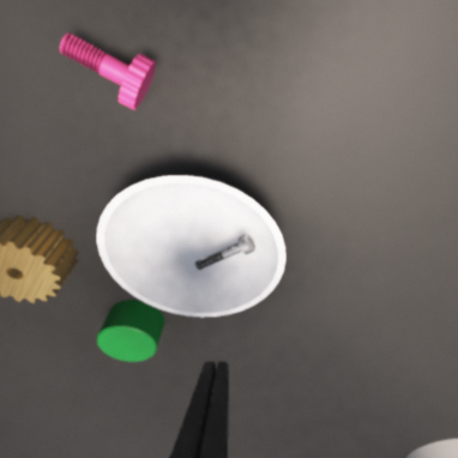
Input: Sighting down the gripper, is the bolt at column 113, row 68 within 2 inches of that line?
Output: Nope.
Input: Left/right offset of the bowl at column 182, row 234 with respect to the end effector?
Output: Left: 1.1 inches.
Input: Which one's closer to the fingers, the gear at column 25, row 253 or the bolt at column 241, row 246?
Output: The bolt.
